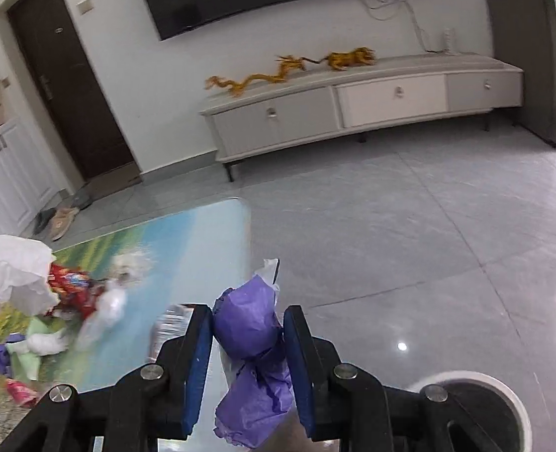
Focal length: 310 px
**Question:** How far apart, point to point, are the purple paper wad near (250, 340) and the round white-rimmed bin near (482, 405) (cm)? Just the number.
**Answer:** 47

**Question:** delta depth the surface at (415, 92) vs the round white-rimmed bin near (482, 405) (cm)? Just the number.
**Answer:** 98

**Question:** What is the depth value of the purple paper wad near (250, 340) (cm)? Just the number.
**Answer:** 11

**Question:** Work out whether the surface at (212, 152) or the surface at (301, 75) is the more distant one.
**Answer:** surface at (212, 152)

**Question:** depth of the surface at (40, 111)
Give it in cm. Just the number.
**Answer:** 194

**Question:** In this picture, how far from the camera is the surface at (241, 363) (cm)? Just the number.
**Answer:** 11

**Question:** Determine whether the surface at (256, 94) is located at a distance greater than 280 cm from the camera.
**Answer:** No

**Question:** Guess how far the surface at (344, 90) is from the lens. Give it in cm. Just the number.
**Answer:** 132

